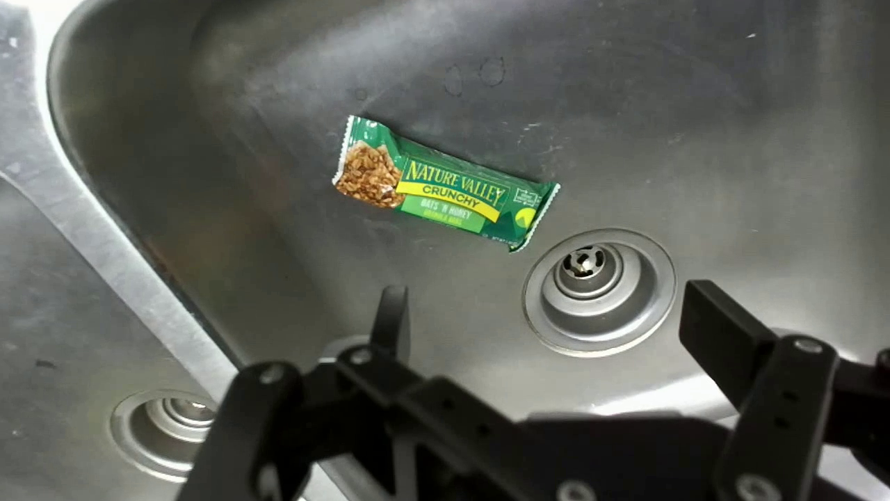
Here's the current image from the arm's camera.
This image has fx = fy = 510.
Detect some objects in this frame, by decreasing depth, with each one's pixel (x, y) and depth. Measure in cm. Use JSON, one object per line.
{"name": "metal sink drain", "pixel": [161, 433], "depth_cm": 46.7}
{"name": "metal sink drain", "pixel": [601, 292], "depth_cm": 40.7}
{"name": "green granola bar", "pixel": [379, 167], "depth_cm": 30.9}
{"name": "stainless steel sink", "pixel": [190, 151], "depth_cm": 25.8}

